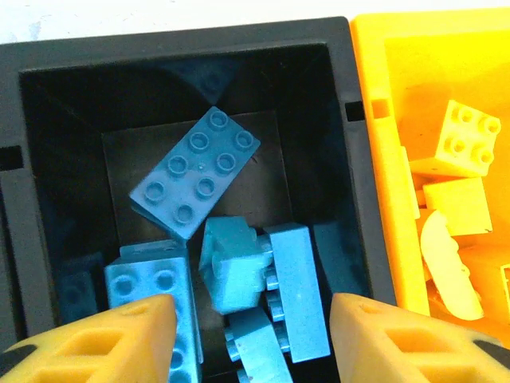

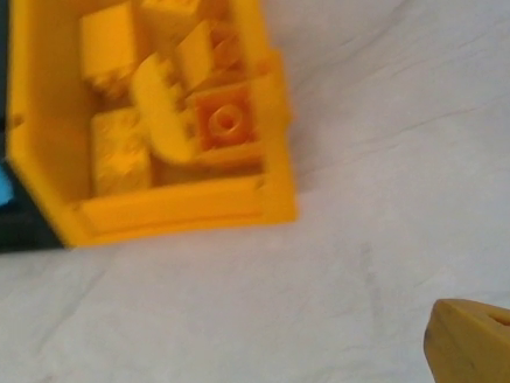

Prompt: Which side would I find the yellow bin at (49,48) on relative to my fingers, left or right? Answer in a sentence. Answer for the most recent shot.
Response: I'd say left.

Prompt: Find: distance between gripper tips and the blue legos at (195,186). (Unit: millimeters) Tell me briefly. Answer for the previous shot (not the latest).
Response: 68 millimetres away.

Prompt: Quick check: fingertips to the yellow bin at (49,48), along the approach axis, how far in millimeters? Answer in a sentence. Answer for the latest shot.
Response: That'd be 170 millimetres.

